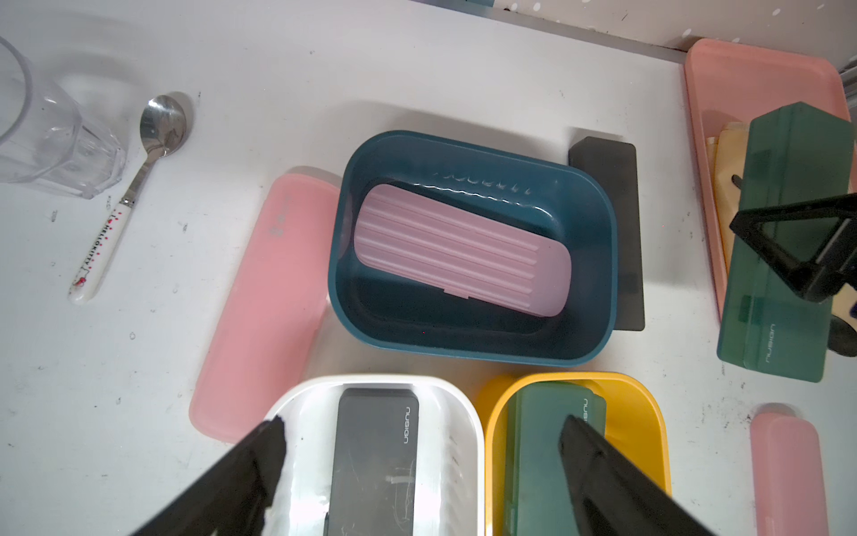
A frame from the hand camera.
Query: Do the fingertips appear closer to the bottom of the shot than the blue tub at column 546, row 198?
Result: Yes.
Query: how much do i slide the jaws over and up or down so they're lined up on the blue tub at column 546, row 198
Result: Just 12.6 centimetres to the right and 0.3 centimetres up.
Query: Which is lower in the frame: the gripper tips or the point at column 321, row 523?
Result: The point at column 321, row 523 is lower in the frame.
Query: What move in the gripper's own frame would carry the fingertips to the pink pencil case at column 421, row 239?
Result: Using the gripper's own axes, the move from the fingertips to the pink pencil case at column 421, row 239 is 0.2 centimetres to the left, 2.0 centimetres down and 19.5 centimetres forward.
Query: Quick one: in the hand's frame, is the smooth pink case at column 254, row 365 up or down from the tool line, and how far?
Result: For the arm to point straight at the smooth pink case at column 254, row 365, its up/down shift in the gripper frame is 10.0 centimetres down.
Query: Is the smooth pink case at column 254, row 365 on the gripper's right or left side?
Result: left
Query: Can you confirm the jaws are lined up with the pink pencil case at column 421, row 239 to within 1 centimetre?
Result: No
